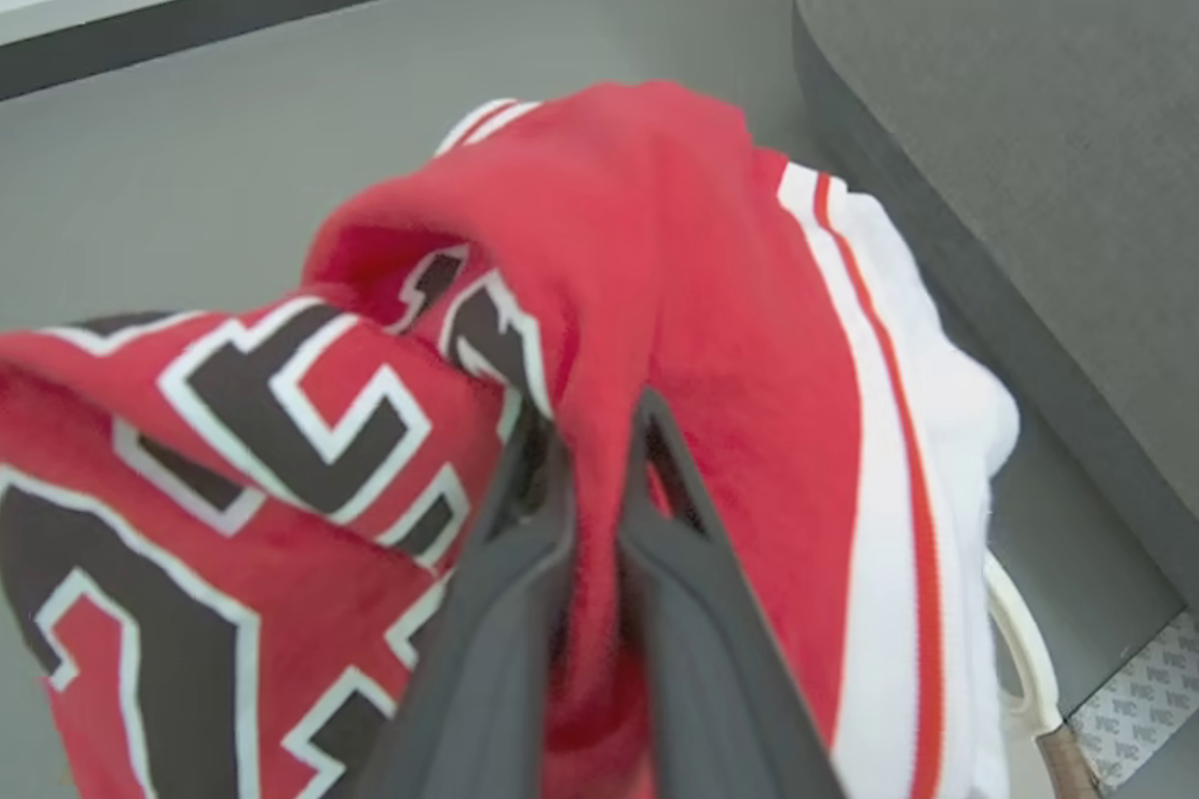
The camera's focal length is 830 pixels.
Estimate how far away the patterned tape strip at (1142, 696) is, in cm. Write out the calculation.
Real span: about 4.4 cm
Endpoints: (1119, 672), (1176, 733)
Span in pixels = sqrt((1176 - 1119)^2 + (733 - 672)^2) = 83 px
Distance from the camera = focal length * real span / span in pixels = 830 * 4.4 / 83 = 44.0 cm
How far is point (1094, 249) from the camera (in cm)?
37.5
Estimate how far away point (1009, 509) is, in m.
0.490
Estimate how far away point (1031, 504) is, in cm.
49.5
